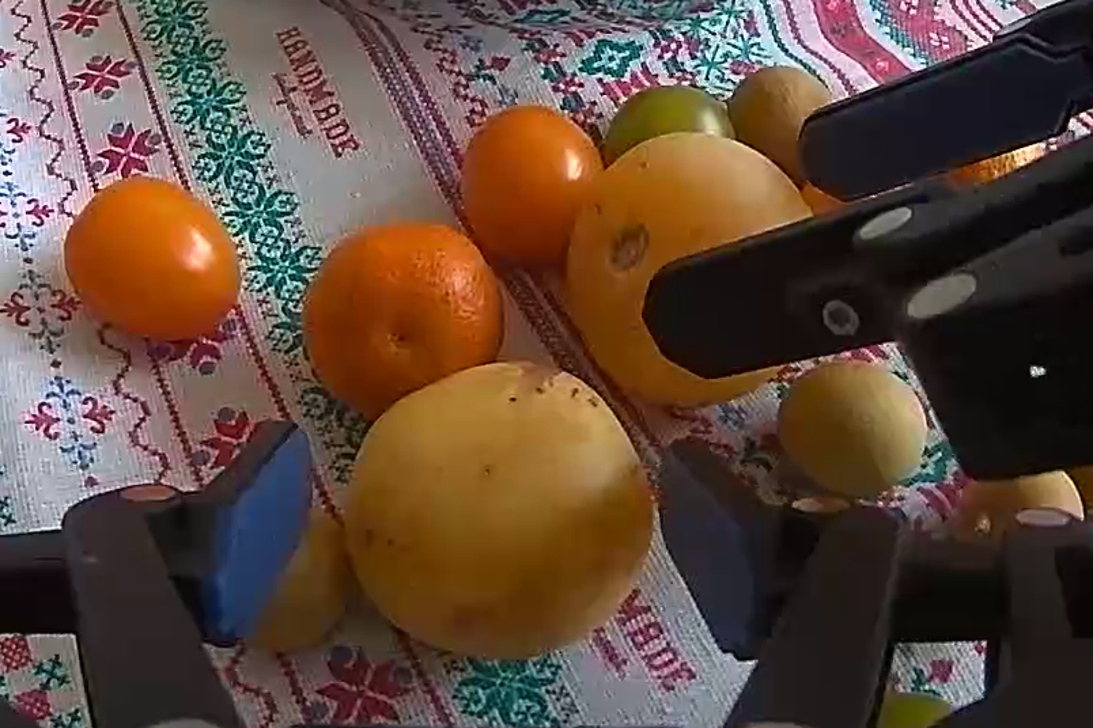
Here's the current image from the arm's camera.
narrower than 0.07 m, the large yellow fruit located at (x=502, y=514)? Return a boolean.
True
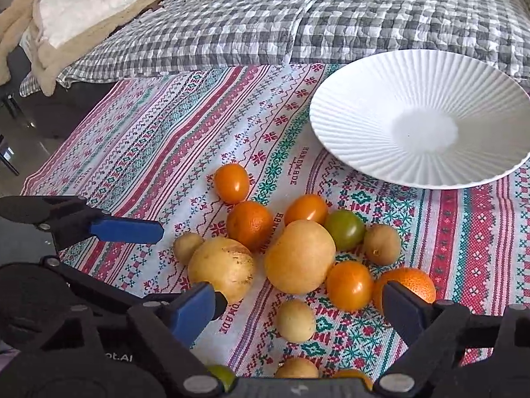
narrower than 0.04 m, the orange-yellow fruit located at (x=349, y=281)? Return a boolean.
True
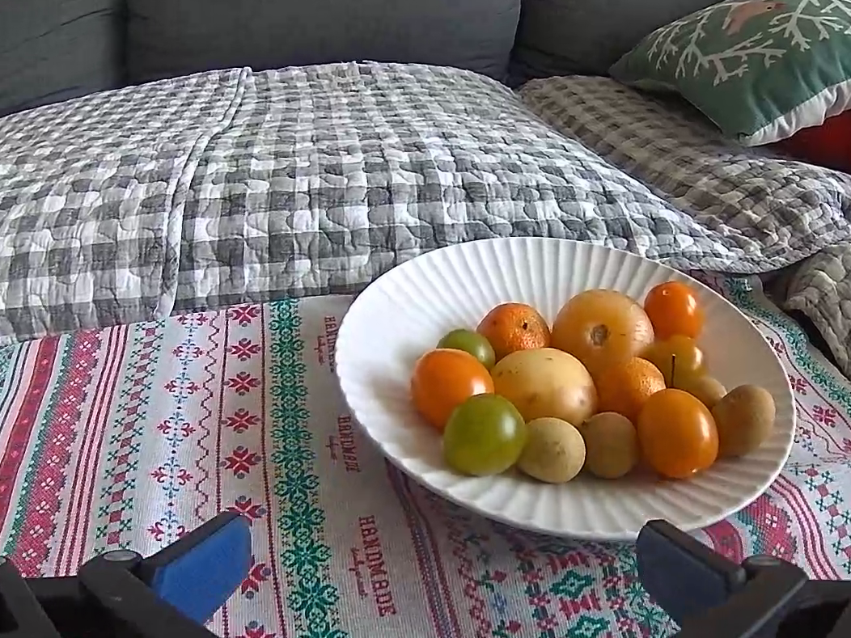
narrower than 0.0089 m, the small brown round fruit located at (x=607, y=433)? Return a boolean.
False
